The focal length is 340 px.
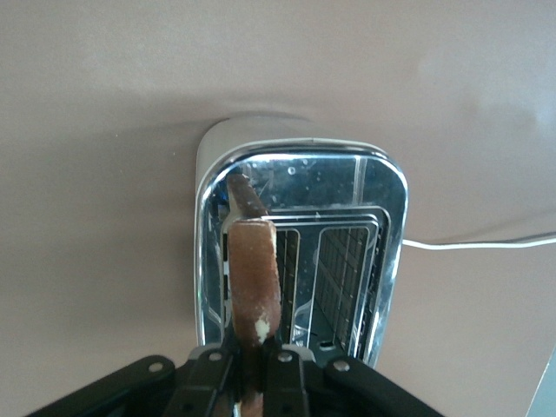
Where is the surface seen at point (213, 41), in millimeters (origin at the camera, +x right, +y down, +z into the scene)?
(-67, -170, 336)

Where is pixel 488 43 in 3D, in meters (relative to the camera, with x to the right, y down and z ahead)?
(0.252, -0.201, 0.403)

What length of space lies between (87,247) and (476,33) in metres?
0.518

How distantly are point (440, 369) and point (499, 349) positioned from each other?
0.123 meters

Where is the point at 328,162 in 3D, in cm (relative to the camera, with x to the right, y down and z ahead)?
(3.2, -3.1, 21.9)

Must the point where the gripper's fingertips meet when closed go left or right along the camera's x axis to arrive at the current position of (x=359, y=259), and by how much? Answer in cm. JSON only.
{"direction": "right", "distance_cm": 7.2}

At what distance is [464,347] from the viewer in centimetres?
59.4

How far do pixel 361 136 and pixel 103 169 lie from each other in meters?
0.295

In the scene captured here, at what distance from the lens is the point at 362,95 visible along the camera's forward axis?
1.280ft

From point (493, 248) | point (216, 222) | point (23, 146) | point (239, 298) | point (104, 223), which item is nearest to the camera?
point (239, 298)

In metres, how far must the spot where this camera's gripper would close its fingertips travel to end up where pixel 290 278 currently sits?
0.087

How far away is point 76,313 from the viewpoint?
0.405 meters

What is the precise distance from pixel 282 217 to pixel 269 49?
216 mm

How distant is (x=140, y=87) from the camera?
0.336m

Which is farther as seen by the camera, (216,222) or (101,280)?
(101,280)

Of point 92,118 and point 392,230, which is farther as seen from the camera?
point 92,118

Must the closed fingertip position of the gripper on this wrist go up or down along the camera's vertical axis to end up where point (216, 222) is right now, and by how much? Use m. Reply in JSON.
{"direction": "up", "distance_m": 0.052}

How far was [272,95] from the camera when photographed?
368mm

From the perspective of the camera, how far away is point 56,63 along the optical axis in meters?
0.314

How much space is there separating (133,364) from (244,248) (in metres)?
0.057

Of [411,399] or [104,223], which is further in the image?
[104,223]

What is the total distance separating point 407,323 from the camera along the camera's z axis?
1.773 ft

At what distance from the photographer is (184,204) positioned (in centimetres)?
38.8

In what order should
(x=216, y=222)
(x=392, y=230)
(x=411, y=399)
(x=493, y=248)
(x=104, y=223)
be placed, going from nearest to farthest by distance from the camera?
(x=411, y=399) < (x=216, y=222) < (x=392, y=230) < (x=104, y=223) < (x=493, y=248)

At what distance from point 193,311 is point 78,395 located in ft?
1.173

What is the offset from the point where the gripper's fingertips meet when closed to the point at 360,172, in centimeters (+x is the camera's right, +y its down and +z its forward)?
(6.4, -8.5, 6.1)

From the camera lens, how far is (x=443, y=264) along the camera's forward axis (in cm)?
51.2
